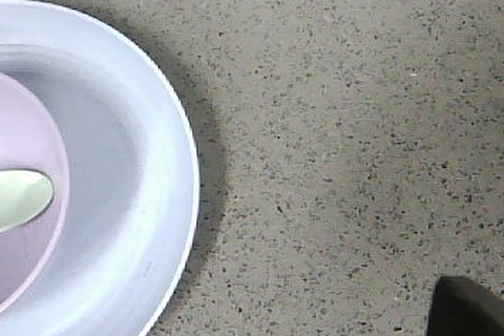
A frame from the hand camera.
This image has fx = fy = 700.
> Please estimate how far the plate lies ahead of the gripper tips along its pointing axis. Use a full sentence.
For the fingertips to be even with the plate, the arm must advance 204mm.
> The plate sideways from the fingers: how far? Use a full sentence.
The horizontal offset in the image from the tool tip to the plate is 53mm left.
